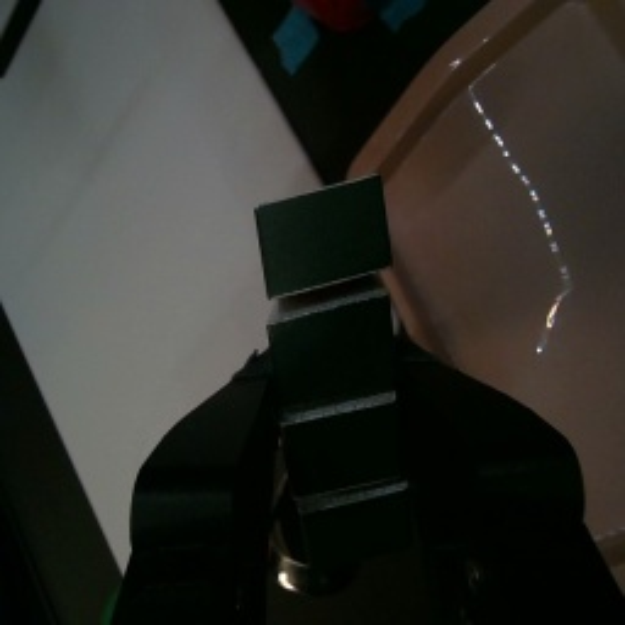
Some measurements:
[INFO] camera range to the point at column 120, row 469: 30.5 centimetres.
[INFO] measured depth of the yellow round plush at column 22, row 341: Can't see any yellow round plush.
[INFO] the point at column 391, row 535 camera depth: 10.9 centimetres.
